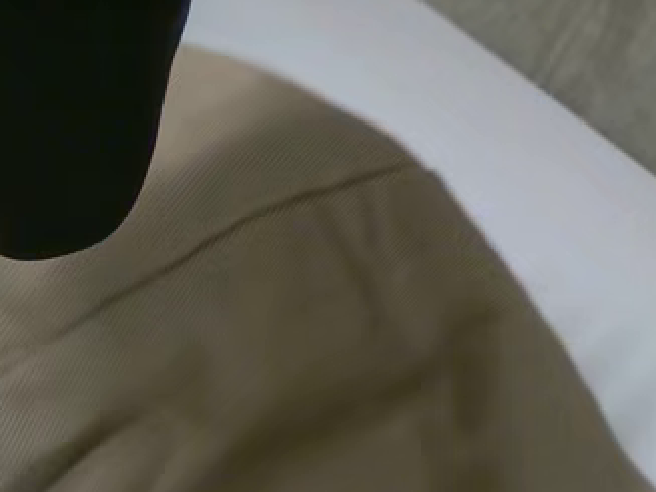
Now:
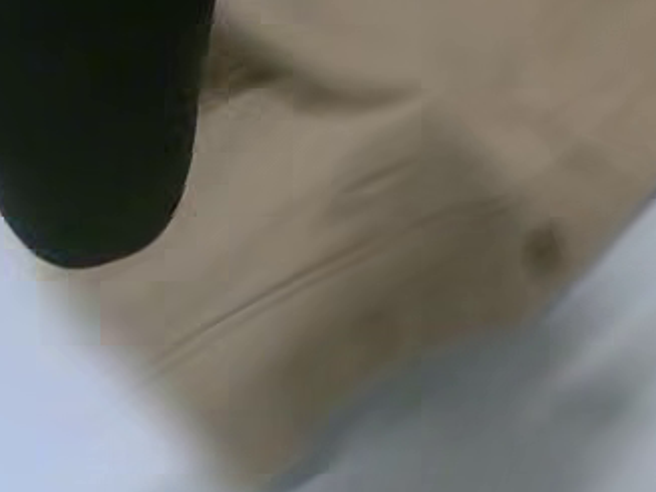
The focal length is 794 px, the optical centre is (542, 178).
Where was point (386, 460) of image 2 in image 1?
out of view
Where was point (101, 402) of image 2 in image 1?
out of view
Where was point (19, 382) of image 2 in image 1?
out of view
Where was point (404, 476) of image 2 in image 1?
out of view
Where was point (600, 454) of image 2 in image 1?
out of view
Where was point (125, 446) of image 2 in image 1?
out of view
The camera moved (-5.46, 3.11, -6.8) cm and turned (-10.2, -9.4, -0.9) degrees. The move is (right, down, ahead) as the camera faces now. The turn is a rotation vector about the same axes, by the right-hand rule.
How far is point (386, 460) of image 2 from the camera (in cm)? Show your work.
Match in image 1: out of view, so can't triangulate
Depth by eye ≈ 22.9 cm
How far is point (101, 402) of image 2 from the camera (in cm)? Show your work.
Match in image 1: out of view, so can't triangulate
Depth by eye ≈ 21.6 cm
